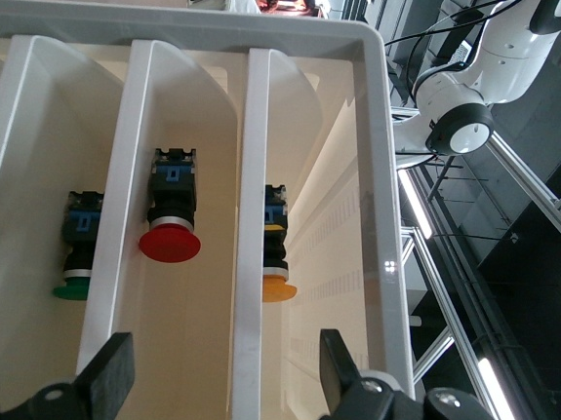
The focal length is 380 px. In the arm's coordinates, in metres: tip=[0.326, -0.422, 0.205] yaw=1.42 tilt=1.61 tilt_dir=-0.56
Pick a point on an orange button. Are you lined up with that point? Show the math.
Orange button: at (276, 256)
Where the gripper would land if lowered straight down: (228, 343)
Gap right in the picture: about -0.018 m (measured in the arm's xy plane; from this camera angle, the point appears right of the landing spot)
Gap up in the picture: about -0.088 m (measured in the arm's xy plane; from this camera angle, the point appears above the landing spot)
Picture right, in the arm's axes = (cos(yaw), sin(yaw)) = (cos(1.42), sin(1.42)) = (0.150, 0.989)
Picture up, in the arm's axes = (-sin(yaw), cos(yaw)) = (-0.989, 0.150)
Move = gap right * picture right + gap up * picture up = -0.018 * (0.150, 0.989) + (-0.088) * (-0.989, 0.150) = (0.084, -0.031) m
New position = tip + move = (0.326, -0.422) + (0.084, -0.031) = (0.410, -0.453) m
Length of the move = sqrt(0.084^2 + (-0.031)^2) = 0.090 m
Lined up (within 0.02 m)? 0.090 >= 0.02, so no
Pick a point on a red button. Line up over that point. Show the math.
Red button: at (170, 226)
Where the gripper would land if lowered straight down: (228, 343)
Gap right in the picture: about 0.002 m
Gap up in the picture: about -0.087 m (measured in the arm's xy plane; from this camera angle, the point appears above the landing spot)
Picture right, in the arm's axes = (cos(yaw), sin(yaw)) = (cos(1.42), sin(1.42)) = (0.150, 0.989)
Picture up, in the arm's axes = (-sin(yaw), cos(yaw)) = (-0.989, 0.150)
Move = gap right * picture right + gap up * picture up = 0.002 * (0.150, 0.989) + (-0.087) * (-0.989, 0.150) = (0.086, -0.011) m
New position = tip + move = (0.326, -0.422) + (0.086, -0.011) = (0.412, -0.433) m
Length of the move = sqrt(0.086^2 + (-0.011)^2) = 0.087 m
Already lined up (within 0.02 m)? 0.087 >= 0.02, so no
